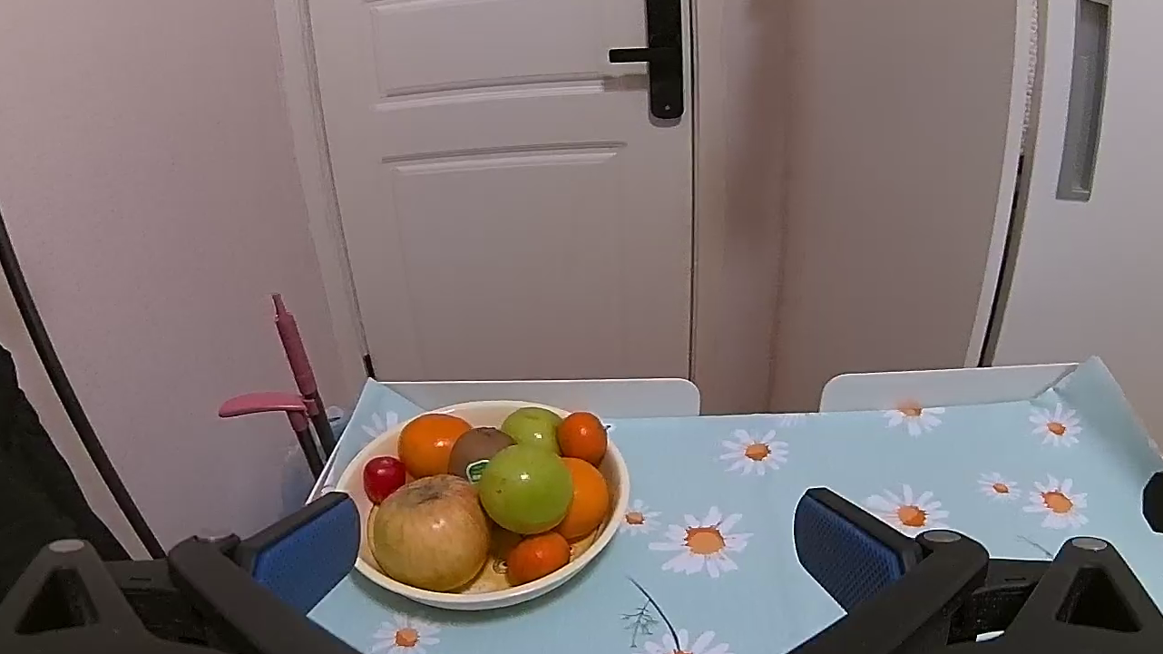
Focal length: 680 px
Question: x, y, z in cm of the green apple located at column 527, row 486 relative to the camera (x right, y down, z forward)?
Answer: (-2.7, 8.0, 37.4)

